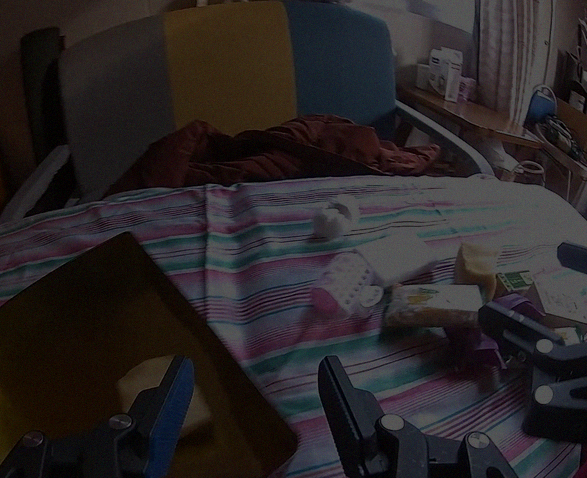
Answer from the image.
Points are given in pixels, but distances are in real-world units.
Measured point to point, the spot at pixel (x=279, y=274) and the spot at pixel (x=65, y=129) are 93.5 cm apart.
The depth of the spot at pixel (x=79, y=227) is 39.3 cm.
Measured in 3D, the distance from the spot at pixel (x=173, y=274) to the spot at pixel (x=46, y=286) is 14.8 cm.
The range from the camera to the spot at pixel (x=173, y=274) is 32.1 cm.
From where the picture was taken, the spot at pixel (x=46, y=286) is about 24.8 cm away.
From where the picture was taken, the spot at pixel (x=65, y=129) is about 76.4 cm away.
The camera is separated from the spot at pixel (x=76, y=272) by 27.1 cm.
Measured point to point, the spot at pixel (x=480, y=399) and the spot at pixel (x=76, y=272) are 42.8 cm apart.
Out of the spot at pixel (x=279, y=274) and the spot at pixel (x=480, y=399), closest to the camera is the spot at pixel (x=480, y=399).
